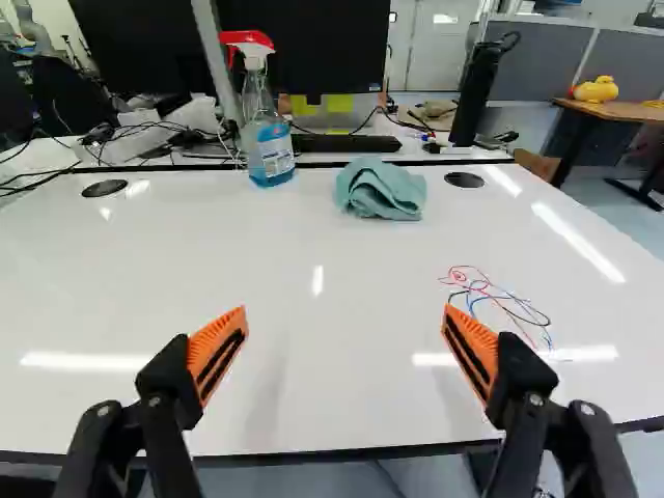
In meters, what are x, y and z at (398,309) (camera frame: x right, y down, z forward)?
(0.067, 0.063, 0.294)

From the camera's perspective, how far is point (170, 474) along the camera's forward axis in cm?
7.9

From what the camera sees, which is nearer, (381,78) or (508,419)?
(508,419)

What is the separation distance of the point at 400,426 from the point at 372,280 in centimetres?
16.9

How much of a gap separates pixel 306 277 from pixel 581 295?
35.4cm

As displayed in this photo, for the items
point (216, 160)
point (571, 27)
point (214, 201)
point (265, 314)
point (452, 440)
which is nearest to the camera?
point (452, 440)

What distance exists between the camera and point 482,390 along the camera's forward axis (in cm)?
12.9

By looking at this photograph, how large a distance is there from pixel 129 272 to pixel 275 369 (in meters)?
0.272

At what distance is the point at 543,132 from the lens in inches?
83.13

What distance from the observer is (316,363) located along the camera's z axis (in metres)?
0.243

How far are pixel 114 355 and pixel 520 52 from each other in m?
2.629

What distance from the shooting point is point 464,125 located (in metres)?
0.713

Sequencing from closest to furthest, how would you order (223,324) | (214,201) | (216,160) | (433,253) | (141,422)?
1. (141,422)
2. (223,324)
3. (433,253)
4. (214,201)
5. (216,160)

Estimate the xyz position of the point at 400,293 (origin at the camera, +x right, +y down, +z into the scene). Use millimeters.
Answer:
(74, 46, 314)

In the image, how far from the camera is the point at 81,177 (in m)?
0.600

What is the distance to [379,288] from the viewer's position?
1.050 ft

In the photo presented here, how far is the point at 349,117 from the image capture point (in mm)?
918

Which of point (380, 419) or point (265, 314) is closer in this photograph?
point (380, 419)

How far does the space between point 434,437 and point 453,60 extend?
6.653 meters

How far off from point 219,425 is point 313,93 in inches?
30.26

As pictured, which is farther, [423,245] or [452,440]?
[423,245]

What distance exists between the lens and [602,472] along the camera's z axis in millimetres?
77

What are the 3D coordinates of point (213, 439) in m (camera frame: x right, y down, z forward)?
(-0.103, 0.146, 0.194)
